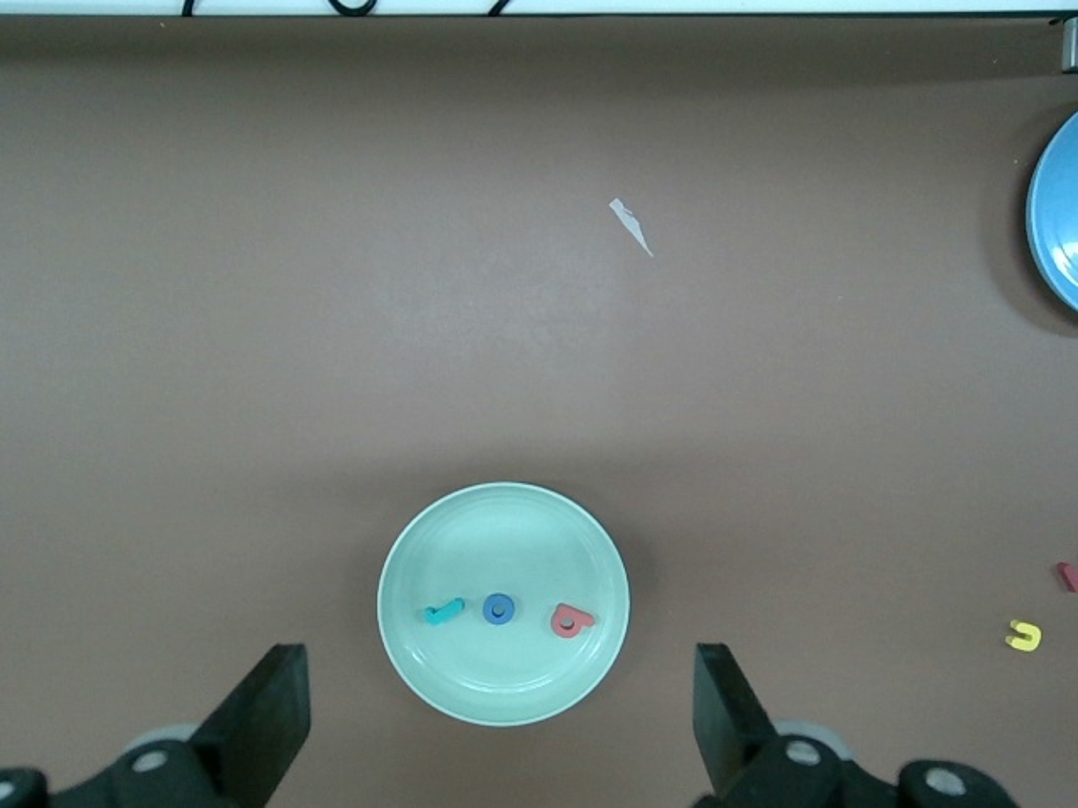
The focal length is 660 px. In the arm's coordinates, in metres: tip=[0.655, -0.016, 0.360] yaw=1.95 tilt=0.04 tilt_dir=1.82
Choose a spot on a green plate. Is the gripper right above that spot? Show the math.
Green plate: pixel (514, 539)
Going straight down, the gripper lands at: (513, 446)
Error right in the image ≈ -0.001 m
Error up in the image ≈ -0.075 m
Image right, in the arm's axes = (cos(yaw), sin(yaw)) = (cos(1.95), sin(1.95)) = (-0.370, 0.929)
Image up, in the arm's axes = (-sin(yaw), cos(yaw)) = (-0.929, -0.370)
Move = error right · image right + error up · image up = -0.001 · (-0.370, 0.929) + (-0.075) · (-0.929, -0.370) = (0.070, 0.027) m
Target = tip + move = (0.655, -0.016) + (0.070, 0.027) = (0.725, 0.011) m
Distance to move = √(0.070² + 0.027²) = 0.075 m
Lined up (within 0.02 m)? 0.075 ≥ 0.02, so no
